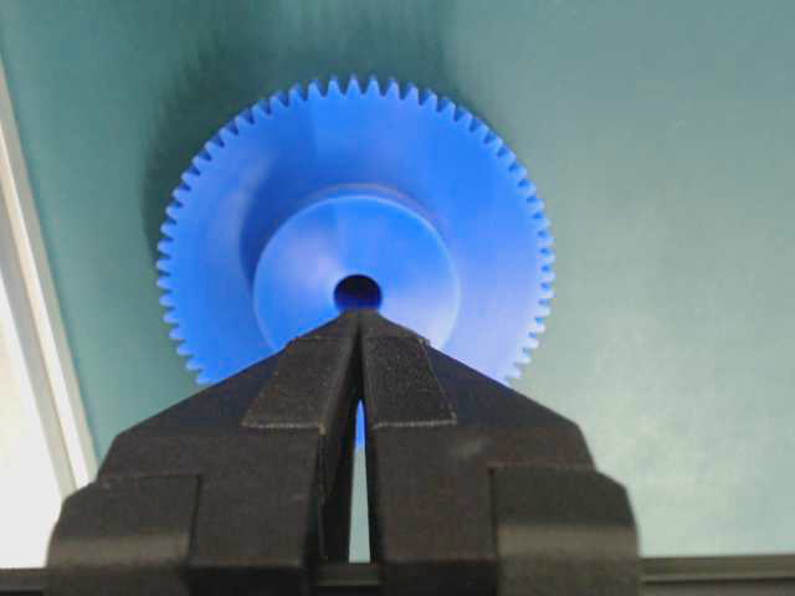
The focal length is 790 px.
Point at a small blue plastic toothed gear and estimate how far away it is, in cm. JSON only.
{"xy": [340, 198], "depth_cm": 19.3}
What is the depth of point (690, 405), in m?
0.239
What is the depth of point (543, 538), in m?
0.074
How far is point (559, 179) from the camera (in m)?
0.214
